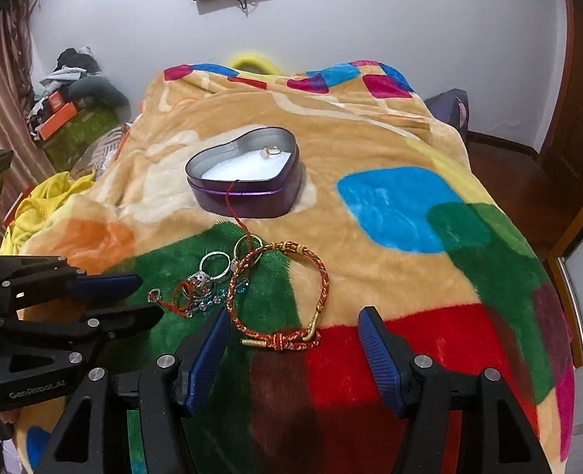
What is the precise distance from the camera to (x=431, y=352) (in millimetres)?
96

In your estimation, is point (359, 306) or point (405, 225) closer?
point (359, 306)

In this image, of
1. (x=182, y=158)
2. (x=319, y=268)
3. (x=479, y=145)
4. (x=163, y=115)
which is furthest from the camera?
(x=479, y=145)

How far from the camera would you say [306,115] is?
0.292m

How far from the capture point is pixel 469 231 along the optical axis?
0.156 metres

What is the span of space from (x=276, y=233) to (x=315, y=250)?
0.030 m

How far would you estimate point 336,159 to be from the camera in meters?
0.230

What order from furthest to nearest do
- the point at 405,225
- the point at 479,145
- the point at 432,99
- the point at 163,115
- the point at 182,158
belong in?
the point at 479,145 > the point at 432,99 > the point at 163,115 > the point at 182,158 > the point at 405,225

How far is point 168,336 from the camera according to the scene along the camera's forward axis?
12.4 cm

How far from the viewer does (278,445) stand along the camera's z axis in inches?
3.19

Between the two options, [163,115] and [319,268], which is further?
[163,115]

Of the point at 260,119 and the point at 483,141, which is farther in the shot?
the point at 483,141

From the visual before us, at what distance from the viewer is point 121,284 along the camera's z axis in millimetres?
146

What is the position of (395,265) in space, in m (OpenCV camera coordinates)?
(0.061, 0.016, 0.138)

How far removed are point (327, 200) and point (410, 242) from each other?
0.073m

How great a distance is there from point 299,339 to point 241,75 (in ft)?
2.507

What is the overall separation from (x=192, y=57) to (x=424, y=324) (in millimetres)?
1626

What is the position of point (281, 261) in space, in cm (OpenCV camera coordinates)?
(-0.6, 1.4, 14.3)

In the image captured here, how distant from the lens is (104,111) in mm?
1224

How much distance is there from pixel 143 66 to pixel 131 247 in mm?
1662

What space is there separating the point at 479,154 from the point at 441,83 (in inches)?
19.79

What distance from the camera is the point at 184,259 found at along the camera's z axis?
16.5 centimetres

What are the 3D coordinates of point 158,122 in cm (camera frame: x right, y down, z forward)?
(-31.3, -27.5, 49.2)
